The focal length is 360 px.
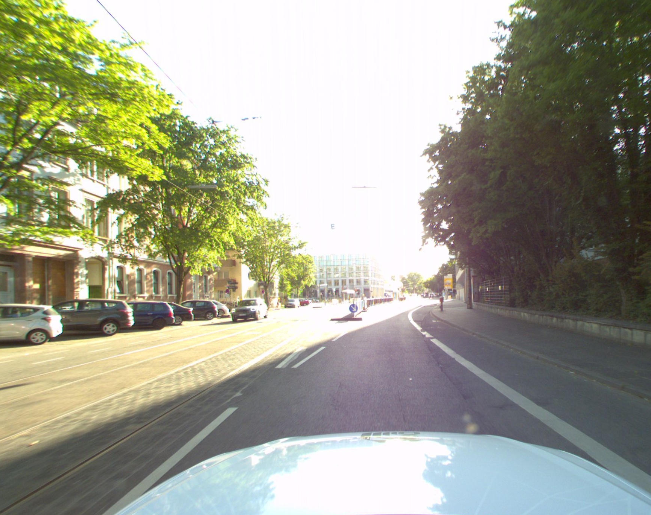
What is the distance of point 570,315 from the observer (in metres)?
11.8

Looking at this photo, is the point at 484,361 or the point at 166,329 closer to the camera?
the point at 484,361

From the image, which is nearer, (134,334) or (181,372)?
(181,372)

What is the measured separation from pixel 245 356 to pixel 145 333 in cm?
1263

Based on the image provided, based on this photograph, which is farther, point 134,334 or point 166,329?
point 166,329

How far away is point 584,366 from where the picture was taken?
6.37 m

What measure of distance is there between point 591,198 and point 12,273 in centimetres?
2684

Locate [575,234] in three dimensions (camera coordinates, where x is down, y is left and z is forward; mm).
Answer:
(-1043, -11121, 14755)

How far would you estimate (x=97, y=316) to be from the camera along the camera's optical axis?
18.6m

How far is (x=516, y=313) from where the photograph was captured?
710 inches

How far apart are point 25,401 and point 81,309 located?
44.8 ft

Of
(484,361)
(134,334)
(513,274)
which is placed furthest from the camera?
(513,274)

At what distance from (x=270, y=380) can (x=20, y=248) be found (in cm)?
1716

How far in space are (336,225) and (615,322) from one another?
1535 centimetres

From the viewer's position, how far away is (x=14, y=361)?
12.0m

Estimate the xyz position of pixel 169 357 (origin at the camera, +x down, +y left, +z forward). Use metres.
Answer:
(2.72, 4.07, 10.47)

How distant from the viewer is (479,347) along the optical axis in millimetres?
10016

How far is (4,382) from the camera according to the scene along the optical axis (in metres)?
8.48

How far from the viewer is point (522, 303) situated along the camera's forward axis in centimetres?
1926

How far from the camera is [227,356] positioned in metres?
10.0

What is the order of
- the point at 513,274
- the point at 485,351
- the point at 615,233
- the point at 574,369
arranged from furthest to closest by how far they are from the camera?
the point at 513,274 → the point at 615,233 → the point at 485,351 → the point at 574,369

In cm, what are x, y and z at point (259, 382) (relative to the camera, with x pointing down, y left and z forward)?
(225, 115, 671)

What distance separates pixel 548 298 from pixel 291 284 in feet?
203
